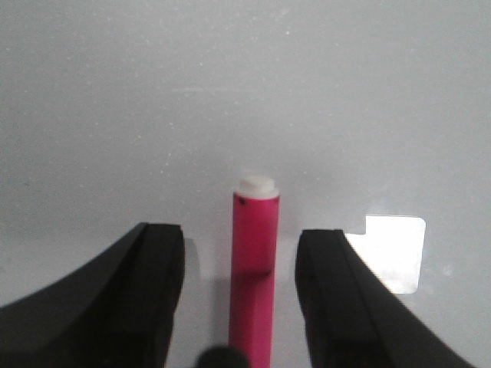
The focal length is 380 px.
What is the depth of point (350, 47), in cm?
13.0
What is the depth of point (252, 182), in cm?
13.0
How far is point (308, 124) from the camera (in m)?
0.133
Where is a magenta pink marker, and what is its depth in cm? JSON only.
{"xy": [256, 199], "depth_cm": 12.2}
